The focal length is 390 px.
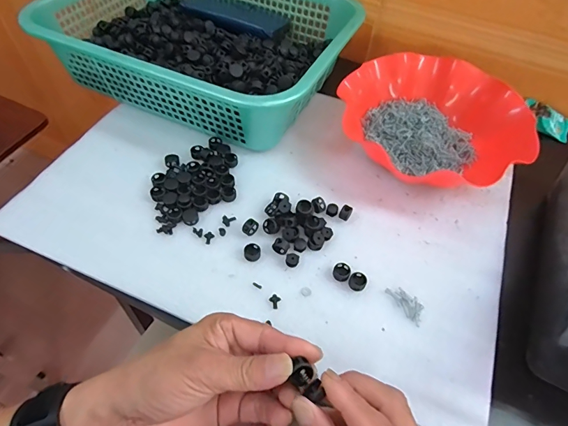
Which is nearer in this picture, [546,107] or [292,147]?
[292,147]

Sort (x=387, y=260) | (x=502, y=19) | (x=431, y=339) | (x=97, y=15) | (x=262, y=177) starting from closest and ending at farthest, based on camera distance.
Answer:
(x=431, y=339) → (x=387, y=260) → (x=262, y=177) → (x=502, y=19) → (x=97, y=15)

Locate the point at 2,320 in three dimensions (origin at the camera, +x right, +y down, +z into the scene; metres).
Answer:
(-0.819, 0.314, 1.144)

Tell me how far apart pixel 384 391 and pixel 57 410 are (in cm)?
21.6

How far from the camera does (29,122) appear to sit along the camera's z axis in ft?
2.704

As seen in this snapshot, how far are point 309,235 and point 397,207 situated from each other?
0.116 m

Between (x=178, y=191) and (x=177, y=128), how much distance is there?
10.5 centimetres

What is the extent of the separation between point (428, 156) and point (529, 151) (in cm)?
10.8

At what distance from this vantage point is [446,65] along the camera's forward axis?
54.0cm

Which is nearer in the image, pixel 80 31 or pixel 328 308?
pixel 328 308

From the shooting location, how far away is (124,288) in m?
0.384

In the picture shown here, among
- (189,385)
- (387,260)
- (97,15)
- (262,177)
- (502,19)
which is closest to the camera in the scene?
(189,385)

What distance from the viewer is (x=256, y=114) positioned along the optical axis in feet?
1.454

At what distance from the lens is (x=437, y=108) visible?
1.799ft

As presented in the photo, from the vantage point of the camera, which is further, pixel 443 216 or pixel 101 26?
pixel 101 26

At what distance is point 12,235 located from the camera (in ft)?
1.370

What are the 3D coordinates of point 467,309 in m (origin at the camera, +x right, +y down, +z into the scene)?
(0.180, 0.095, 0.385)

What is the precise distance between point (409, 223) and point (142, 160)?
0.325 metres

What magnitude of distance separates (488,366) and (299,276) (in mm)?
188

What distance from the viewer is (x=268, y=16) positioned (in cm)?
63.5

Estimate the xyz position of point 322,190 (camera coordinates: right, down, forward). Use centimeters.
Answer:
(4.6, -2.7, 47.0)

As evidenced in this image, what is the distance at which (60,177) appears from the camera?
1.536 ft

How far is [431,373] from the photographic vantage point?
34.8cm
